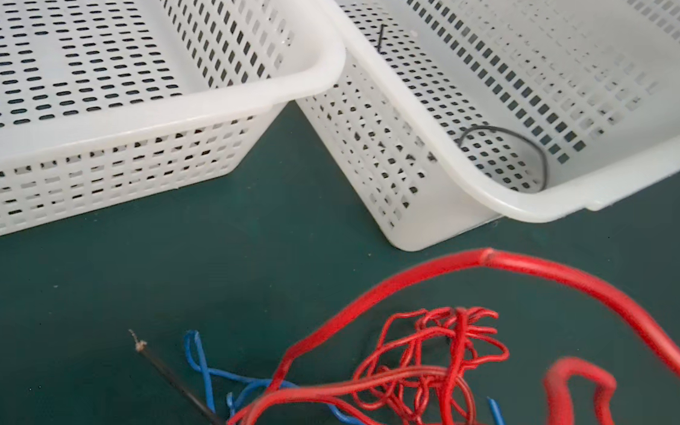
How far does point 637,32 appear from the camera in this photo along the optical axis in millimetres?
376

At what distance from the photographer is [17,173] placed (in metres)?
0.148

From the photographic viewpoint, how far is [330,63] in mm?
214

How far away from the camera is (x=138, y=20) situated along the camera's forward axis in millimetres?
332

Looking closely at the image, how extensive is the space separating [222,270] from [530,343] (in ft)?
0.694

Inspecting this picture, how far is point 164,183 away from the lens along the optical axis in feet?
0.772

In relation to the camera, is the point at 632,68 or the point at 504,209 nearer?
the point at 504,209

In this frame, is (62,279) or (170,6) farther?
(170,6)

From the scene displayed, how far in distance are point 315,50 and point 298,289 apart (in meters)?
0.130

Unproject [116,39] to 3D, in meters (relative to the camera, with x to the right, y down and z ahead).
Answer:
(-0.182, -0.133, 0.308)

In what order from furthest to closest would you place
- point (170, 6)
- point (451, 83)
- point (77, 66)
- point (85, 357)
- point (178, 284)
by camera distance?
point (451, 83) > point (170, 6) > point (77, 66) > point (178, 284) > point (85, 357)

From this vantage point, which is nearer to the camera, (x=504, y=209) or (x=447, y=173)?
(x=504, y=209)

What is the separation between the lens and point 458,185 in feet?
0.667

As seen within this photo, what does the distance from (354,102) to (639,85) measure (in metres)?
0.236

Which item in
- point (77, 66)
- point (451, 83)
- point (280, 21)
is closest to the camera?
point (280, 21)

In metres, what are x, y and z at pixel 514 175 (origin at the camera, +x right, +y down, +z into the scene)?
(0.141, -0.028, 0.398)

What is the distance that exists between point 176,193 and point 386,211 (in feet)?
0.462

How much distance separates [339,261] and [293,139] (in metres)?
0.103

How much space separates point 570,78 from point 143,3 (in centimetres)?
36.9

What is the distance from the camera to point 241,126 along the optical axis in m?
0.220

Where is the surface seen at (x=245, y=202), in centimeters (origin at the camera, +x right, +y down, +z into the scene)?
(-6.7, -0.7, 27.6)

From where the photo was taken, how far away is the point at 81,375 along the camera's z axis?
0.177 m

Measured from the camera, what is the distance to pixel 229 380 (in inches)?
8.19
